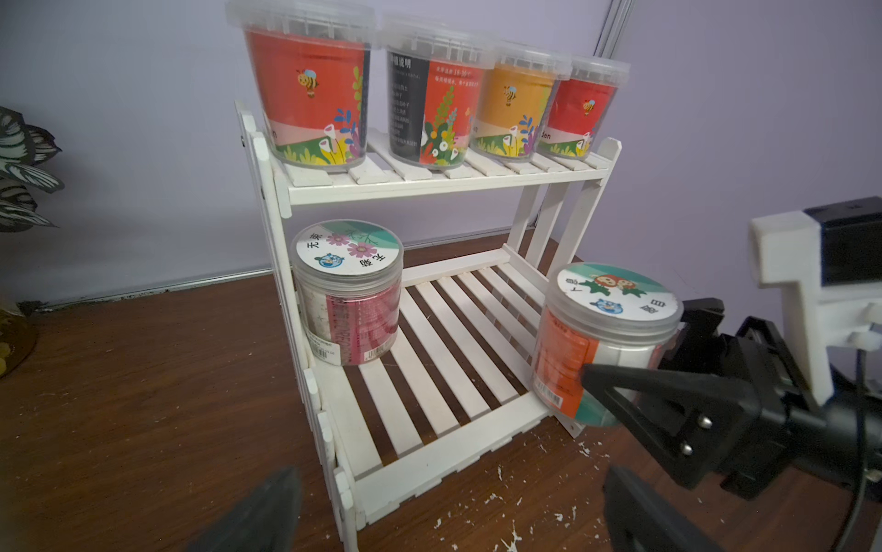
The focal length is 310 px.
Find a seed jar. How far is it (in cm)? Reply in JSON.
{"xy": [605, 334], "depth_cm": 19.2}
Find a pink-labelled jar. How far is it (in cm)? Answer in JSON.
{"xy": [348, 296], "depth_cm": 22.0}
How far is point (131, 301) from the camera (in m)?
0.448
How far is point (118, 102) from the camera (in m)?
0.388
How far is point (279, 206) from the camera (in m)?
0.162
